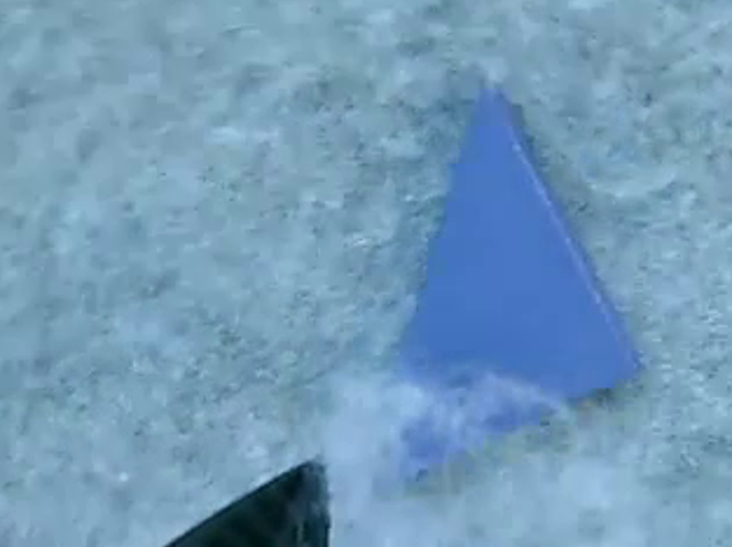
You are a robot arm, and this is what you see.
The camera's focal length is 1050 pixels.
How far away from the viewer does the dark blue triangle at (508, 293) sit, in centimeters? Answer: Estimated at 15.2 centimeters.
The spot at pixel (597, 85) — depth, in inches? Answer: 5.8 inches or so.
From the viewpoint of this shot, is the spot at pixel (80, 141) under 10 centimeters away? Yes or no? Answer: No
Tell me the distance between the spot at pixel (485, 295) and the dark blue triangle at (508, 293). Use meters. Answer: Roughly 0.003 meters in a straight line.
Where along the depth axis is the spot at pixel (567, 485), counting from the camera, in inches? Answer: It's about 6.6 inches away.
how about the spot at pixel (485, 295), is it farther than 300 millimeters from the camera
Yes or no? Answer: No
